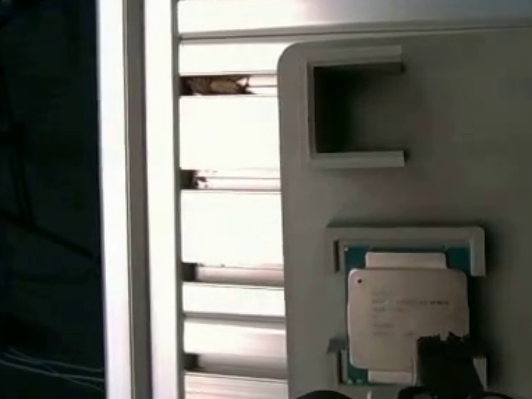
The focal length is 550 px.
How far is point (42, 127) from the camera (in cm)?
129.9
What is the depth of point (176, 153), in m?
0.230
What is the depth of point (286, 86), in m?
0.214
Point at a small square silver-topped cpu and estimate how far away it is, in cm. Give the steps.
Pixel: (397, 307)
Edge pixels: (347, 320), (468, 320)
Size in the image = 468 - 347 = 121 px
True size ≈ 4.2 cm
Depth = focal length × true size / size in the image = 550 × 4.2 / 121 = 19.1 cm
